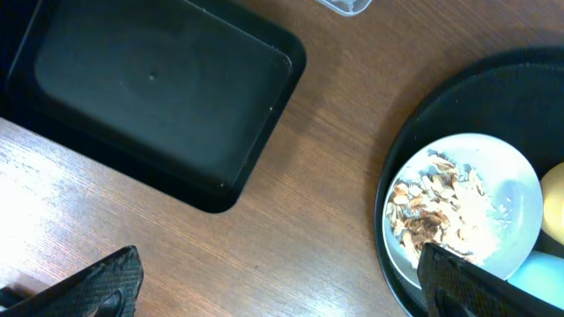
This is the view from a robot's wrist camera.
**Gripper needs to go left or right to reach the black tray at (500, 100)?
[a] right
[b] left**
[a]

**Please say distance from gripper finger tip until the bowl at (477, 151).
[a] 17.8 cm
[b] 57.8 cm
[c] 32.1 cm
[d] 9.9 cm**
[c]

**Would moving the gripper 20 cm in its pointing direction leave it still before the black tray at (500, 100)?
[a] No
[b] Yes**
[b]

